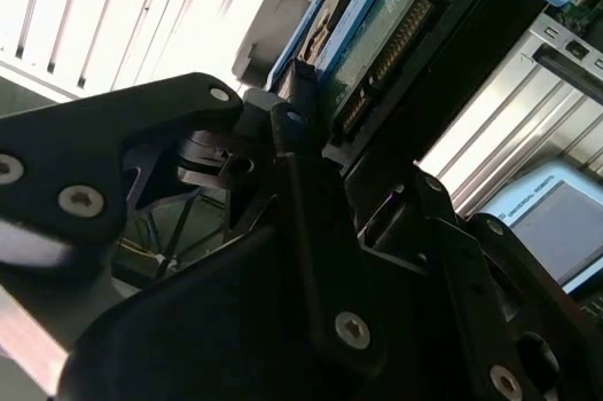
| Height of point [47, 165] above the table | 46.6 centimeters. |
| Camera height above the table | 52.2 centimeters. |
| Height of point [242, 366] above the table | 48.7 centimeters. |
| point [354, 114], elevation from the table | 41.1 centimeters. |
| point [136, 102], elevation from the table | 44.0 centimeters. |
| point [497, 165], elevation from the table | 0.0 centimeters. |
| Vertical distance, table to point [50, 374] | 48.8 centimeters. |
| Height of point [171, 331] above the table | 48.5 centimeters. |
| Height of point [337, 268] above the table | 47.0 centimeters. |
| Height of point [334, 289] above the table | 47.4 centimeters. |
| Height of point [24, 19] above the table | 0.0 centimeters. |
